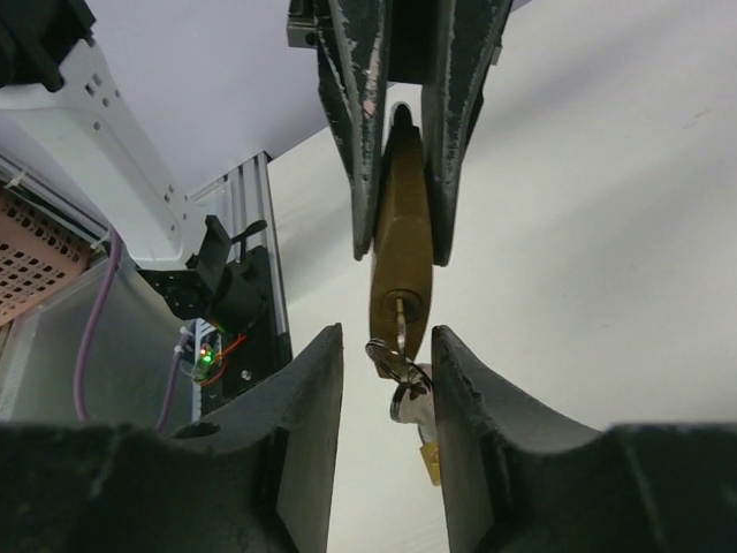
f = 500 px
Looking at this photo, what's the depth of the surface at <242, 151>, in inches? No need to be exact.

31 inches

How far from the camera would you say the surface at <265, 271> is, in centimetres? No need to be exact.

61 centimetres

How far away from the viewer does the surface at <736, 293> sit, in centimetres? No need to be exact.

35 centimetres

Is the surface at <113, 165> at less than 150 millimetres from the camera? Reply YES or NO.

NO

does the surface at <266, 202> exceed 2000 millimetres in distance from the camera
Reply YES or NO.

NO

